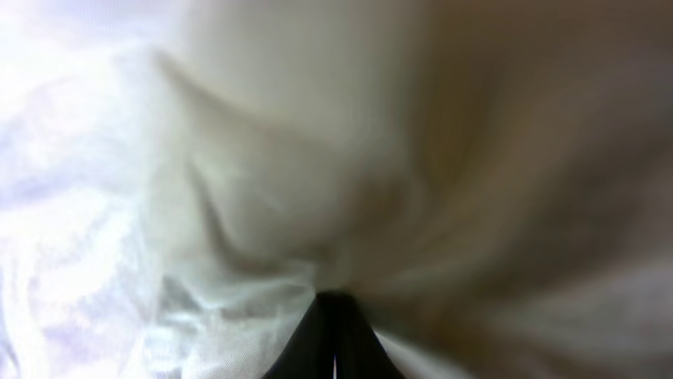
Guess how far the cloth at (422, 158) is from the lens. 78 mm.
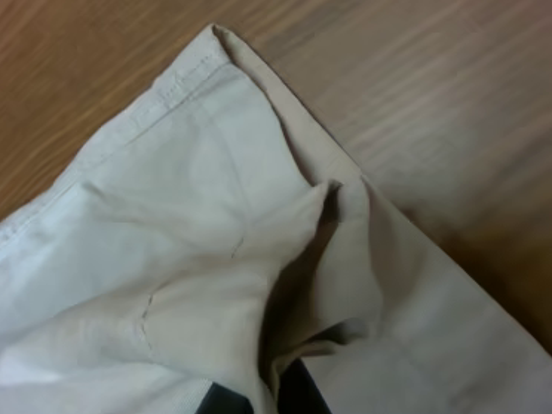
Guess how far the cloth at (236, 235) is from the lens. 210 mm.
